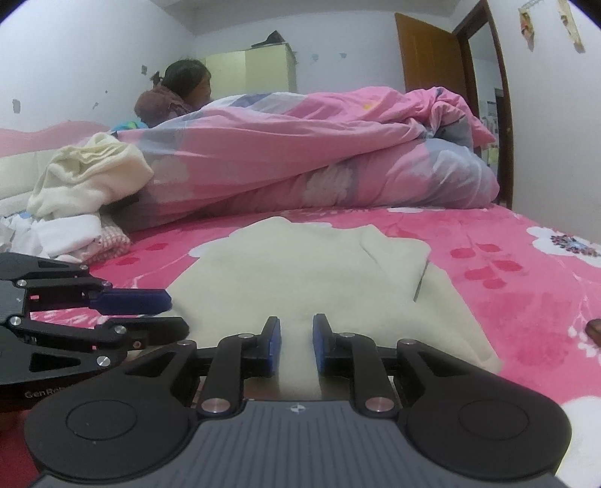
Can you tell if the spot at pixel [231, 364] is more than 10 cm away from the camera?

No

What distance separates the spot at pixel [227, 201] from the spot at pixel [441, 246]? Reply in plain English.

Looks like 53.7 cm.

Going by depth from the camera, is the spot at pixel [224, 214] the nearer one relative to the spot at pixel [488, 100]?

Yes

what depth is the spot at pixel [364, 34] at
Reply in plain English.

It's 199.5 cm away.

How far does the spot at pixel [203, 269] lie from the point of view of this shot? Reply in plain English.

That's 21.7 cm.

